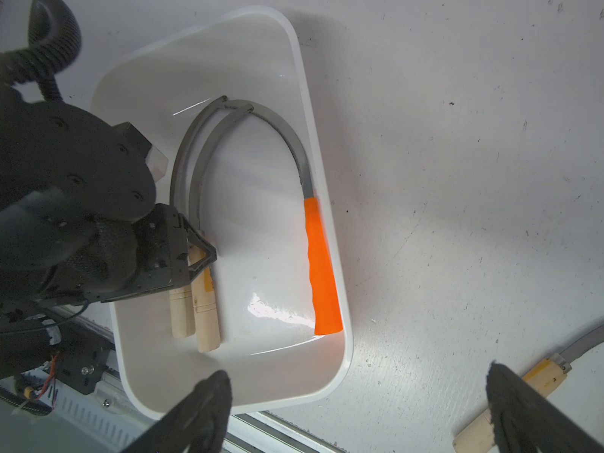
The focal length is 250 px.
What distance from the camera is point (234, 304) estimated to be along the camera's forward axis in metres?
0.315

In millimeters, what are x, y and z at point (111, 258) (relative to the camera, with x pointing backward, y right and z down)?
(-166, -111, 18)

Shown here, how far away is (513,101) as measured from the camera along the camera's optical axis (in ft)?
0.788

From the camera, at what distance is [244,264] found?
12.37 inches

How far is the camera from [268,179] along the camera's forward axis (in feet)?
1.025

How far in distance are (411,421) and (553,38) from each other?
398mm

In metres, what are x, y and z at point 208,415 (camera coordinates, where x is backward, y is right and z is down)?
(-0.084, -0.029, 0.056)

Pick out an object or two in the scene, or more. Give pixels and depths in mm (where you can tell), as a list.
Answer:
- orange-handled small sickle (319, 271): 280 mm
- white storage box (343, 353)

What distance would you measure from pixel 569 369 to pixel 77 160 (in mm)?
398

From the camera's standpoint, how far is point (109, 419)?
347 millimetres

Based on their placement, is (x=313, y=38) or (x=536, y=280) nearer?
(x=536, y=280)

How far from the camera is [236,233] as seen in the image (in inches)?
12.61

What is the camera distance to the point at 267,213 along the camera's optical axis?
31.0 centimetres

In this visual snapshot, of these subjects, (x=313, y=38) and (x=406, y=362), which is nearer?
(x=406, y=362)

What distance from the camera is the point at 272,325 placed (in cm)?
29.9

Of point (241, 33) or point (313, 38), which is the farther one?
point (313, 38)

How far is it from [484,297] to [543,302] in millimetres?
54

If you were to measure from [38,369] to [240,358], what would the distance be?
286mm
